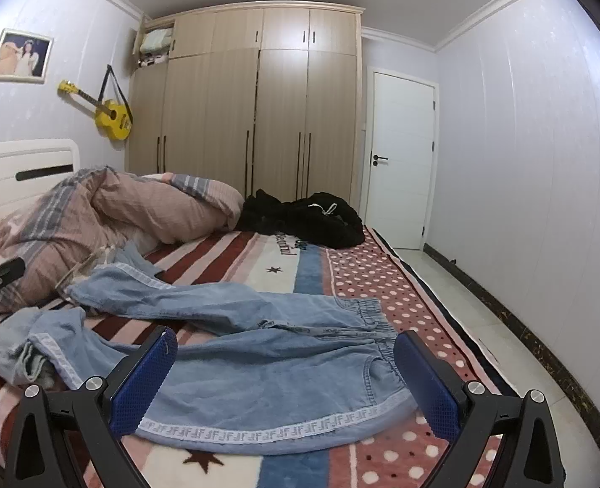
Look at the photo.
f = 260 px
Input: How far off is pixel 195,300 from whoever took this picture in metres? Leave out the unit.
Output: 0.51
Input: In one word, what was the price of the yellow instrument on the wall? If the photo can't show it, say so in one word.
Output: Unknown
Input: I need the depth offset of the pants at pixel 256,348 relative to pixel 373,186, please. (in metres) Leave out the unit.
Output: -2.23
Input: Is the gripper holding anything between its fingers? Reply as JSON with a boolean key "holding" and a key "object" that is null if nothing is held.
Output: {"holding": false, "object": null}
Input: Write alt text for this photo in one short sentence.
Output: A robot gripper faces blue jeans laid out on a bed in a room with a tall wooden wardrobe and a white door.
